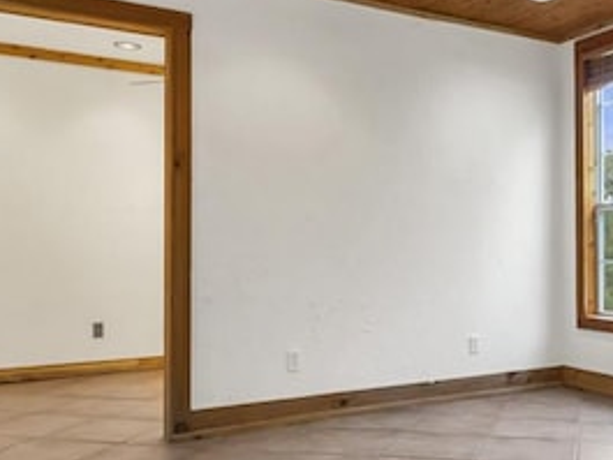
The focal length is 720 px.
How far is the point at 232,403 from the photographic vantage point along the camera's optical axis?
4.55 metres

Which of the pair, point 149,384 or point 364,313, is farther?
point 149,384

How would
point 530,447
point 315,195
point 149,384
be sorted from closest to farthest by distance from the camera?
1. point 530,447
2. point 315,195
3. point 149,384

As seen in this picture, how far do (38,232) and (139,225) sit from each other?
785 mm

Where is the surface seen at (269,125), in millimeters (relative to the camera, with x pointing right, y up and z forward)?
(-206, 664, 4671)

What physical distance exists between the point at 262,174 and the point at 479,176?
1687 millimetres

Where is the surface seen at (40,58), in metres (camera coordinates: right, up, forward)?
(-2.16, 1.45, 6.56)

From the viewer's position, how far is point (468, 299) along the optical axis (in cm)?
524

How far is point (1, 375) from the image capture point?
6434 millimetres

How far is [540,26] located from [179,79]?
8.90 feet

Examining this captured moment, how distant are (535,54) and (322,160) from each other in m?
2.05

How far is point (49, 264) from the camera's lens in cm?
661

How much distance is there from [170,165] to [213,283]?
0.74 meters

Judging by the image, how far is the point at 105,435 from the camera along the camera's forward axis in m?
4.61

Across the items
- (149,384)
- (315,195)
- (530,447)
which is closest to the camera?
(530,447)

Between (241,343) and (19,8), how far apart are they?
2225mm

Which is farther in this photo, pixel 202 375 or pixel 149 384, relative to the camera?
pixel 149 384

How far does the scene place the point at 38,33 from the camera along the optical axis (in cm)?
608

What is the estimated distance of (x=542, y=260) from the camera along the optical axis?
18.0 ft

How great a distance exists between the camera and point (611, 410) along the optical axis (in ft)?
15.0

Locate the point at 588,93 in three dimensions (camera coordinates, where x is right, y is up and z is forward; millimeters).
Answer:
(2194, 1064, 5262)

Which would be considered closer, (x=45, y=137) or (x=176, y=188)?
(x=176, y=188)

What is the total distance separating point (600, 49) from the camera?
510 centimetres
